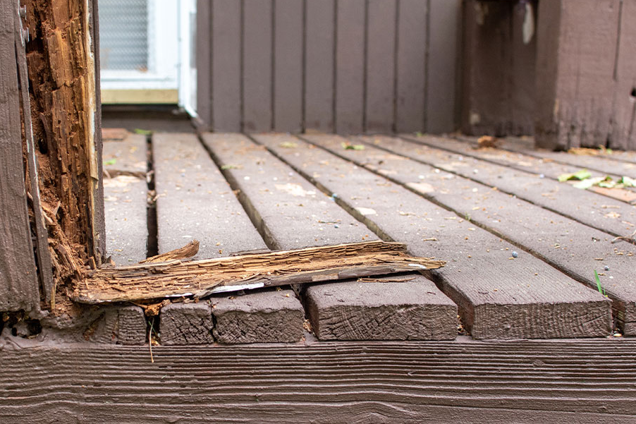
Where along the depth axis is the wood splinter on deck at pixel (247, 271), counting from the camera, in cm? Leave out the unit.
108.4
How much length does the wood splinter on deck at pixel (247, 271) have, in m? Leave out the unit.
0.350
